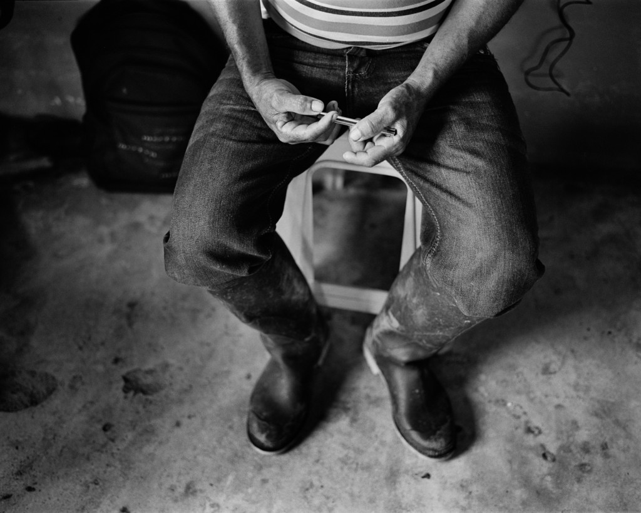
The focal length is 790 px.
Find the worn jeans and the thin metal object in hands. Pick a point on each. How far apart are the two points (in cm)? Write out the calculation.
Worn jeans: pixel (431, 164), depth ≈ 125.9 cm
Thin metal object in hands: pixel (355, 121), depth ≈ 121.9 cm
Difference in the image plane ≈ 13.7 cm
Depth difference = 125.9 − 121.9 = 4.0 cm
Distance = √(difference in the image plane² + depth difference²) = √(13.7² + 4.0²) = 14.3 cm
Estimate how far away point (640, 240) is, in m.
1.775
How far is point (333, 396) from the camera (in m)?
1.556
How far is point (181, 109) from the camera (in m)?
1.746
